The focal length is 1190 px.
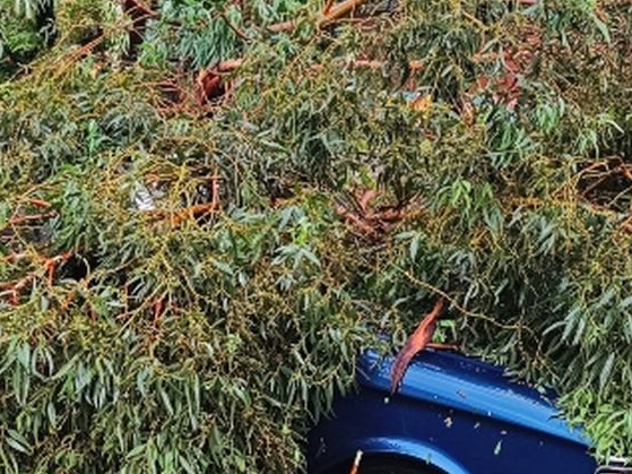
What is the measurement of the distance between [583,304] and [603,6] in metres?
1.17

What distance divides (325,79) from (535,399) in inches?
54.9

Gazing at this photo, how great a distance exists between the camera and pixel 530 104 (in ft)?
13.2

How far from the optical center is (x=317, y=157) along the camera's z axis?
4326 millimetres

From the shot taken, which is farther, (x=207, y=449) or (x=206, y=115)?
(x=206, y=115)

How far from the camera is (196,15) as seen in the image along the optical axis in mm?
5233

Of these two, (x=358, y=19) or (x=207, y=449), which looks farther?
(x=358, y=19)

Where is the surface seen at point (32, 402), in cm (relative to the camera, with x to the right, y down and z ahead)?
(-86, 50, 365)

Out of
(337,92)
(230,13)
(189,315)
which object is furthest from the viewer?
(230,13)

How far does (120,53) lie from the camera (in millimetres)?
5066

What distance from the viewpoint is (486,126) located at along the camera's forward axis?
403 centimetres

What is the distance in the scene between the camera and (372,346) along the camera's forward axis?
3898 mm

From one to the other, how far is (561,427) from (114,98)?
2.16 m

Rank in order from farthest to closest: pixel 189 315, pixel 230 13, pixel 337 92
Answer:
pixel 230 13, pixel 337 92, pixel 189 315

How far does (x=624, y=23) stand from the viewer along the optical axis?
4222mm

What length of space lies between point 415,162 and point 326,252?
46 cm

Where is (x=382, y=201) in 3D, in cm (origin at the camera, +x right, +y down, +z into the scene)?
(25, -13, 435)

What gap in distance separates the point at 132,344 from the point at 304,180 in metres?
1.00

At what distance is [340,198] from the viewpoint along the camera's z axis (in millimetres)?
4301

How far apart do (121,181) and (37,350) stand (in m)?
0.72

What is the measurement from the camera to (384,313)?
4084mm

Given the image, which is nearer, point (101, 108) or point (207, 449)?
point (207, 449)

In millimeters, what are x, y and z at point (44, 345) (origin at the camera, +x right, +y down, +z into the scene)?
(-823, 328, 3639)
